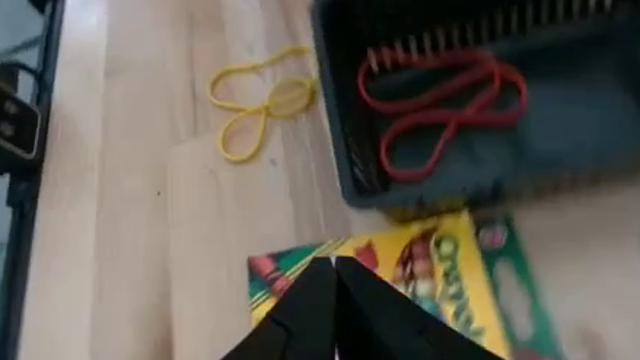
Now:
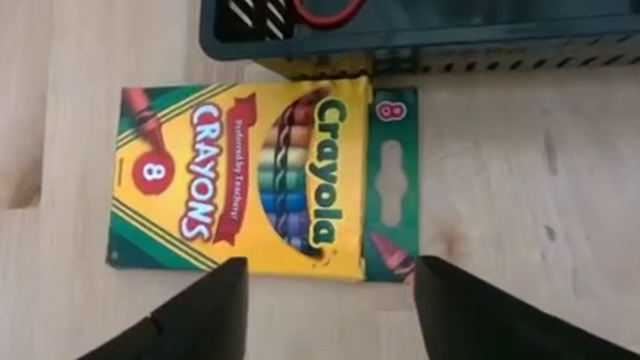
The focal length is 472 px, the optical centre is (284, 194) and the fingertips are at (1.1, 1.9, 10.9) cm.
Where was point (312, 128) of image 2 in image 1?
[432, 261]
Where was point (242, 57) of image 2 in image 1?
[371, 205]
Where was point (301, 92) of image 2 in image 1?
[411, 233]
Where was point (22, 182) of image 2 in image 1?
out of view
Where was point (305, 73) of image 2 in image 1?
[412, 214]
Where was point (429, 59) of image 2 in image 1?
[509, 187]
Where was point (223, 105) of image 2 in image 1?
[345, 255]
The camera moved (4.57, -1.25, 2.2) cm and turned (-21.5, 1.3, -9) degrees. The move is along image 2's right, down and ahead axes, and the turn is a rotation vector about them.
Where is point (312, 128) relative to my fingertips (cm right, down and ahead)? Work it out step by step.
Same point in image 1: (432, 261)
Lens distortion: small
Corrected for the turn = (432, 261) rotated by (21.5, -1.3, 9) degrees = (423, 104)
Shift in x = 423 − 312 = 111 px
Pixels from centre = 423 − 284 = 139 px
Depth = (focal length × move right − pixels from centre × move ahead) ÷ shift = (472 × 4.57 − 139 × 2.2) ÷ 111 = (2157.04 − 305.8) ÷ 111 = 1851.24 ÷ 111 = 16.7 cm
Right of the camera = (x − centre x) × depth ÷ focal length = (312 − 284) × 16.7 ÷ 472 = 1.0 cm
Down from the camera = (y − centre y) × depth ÷ focal length = (128 − 194) × 16.7 ÷ 472 = -2.3 cm
Offset = (right, down, depth) − fingertips = (1.0, -2.3, 16.7) − (1.1, 1.9, 10.9) = (-0.1, -4.2, 5.8) cm
Between the fingers? no
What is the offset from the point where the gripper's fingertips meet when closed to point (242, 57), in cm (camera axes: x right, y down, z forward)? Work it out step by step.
Same point in image 1: (371, 205)
Lens distortion: small
Corrected for the turn = (371, 205) rotated by (21.5, -1.3, 9) degrees = (376, 36)
Shift in x = 376 − 242 = 134 px
Pixels from centre = 376 − 284 = 92 px
Depth = (focal length × move right − pixels from centre × move ahead) ÷ shift = (472 × 4.57 − 92 × 2.2) ÷ 134 = (2157.04 − 202.4) ÷ 134 = 1954.64 ÷ 134 = 14.6 cm
Right of the camera = (x − centre x) × depth ÷ focal length = (242 − 284) × 14.6 ÷ 472 = -1.3 cm
Down from the camera = (y − centre y) × depth ÷ focal length = (57 − 194) × 14.6 ÷ 472 = -4.2 cm
Offset = (right, down, depth) − fingertips = (-1.3, -4.2, 14.6) − (1.1, 1.9, 10.9) = (-2.4, -6.1, 3.7) cm
Between the fingers? no
